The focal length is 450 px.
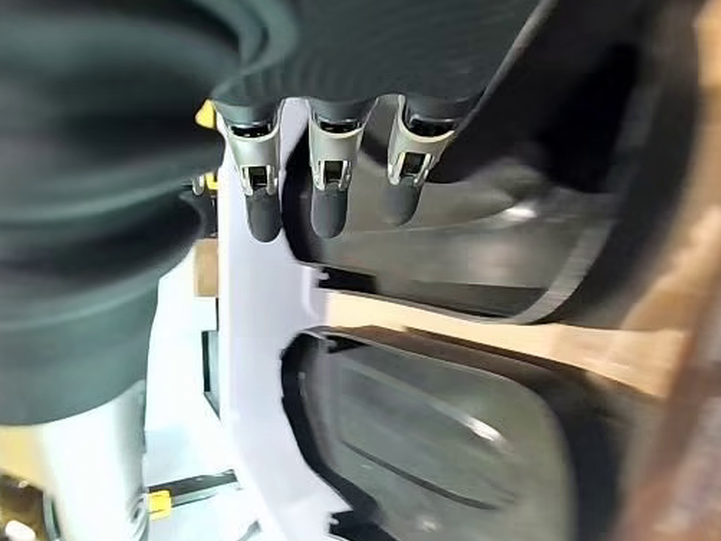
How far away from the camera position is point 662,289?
0.465 feet

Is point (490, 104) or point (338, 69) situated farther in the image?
point (490, 104)

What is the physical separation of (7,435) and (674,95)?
6.54 inches

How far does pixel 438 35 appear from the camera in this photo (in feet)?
0.242

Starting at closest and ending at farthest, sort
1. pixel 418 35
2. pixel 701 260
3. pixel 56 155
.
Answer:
pixel 56 155 < pixel 418 35 < pixel 701 260

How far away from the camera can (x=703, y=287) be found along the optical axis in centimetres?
13.5

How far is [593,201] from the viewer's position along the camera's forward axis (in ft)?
0.493

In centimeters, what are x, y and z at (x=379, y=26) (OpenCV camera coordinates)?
(0.2, -3.5, 6.8)

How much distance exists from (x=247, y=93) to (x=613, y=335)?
0.135m

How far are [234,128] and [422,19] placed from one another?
7.4 cm

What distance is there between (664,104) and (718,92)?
0.49 inches

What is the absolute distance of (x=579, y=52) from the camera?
0.485 ft

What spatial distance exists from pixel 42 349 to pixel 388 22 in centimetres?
6.5

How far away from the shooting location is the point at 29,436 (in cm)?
5.8

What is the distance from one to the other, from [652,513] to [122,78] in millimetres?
183

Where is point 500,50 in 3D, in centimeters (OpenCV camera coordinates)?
(2.3, -3.7, 8.3)

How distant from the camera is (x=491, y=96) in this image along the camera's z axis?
16.7 cm

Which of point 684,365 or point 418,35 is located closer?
point 418,35

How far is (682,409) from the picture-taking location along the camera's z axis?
14.0 centimetres

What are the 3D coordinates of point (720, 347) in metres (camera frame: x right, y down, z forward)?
(0.099, 0.022, 0.137)

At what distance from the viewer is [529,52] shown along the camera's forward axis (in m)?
0.152

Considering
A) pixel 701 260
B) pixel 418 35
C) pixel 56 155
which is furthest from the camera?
pixel 701 260

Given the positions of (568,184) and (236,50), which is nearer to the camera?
(236,50)
